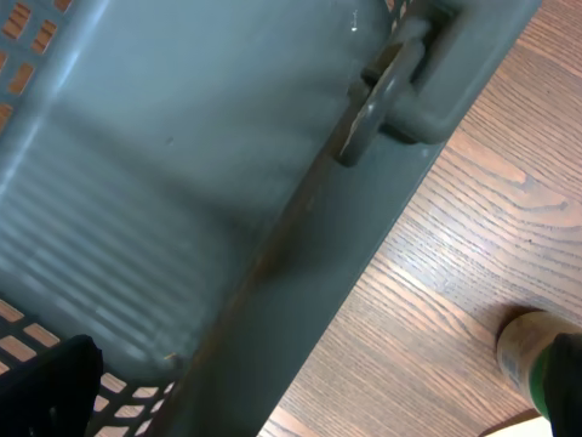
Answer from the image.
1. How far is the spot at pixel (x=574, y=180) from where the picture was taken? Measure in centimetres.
That's 30.7 centimetres.
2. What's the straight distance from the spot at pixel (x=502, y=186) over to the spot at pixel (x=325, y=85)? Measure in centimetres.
Estimated: 16.6 centimetres.
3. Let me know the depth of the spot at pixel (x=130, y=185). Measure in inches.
12.9 inches from the camera.
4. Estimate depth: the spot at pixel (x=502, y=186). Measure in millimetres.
About 315 millimetres from the camera.
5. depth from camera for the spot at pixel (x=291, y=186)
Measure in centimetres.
The depth is 31.1 centimetres.
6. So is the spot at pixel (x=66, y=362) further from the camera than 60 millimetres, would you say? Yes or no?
yes
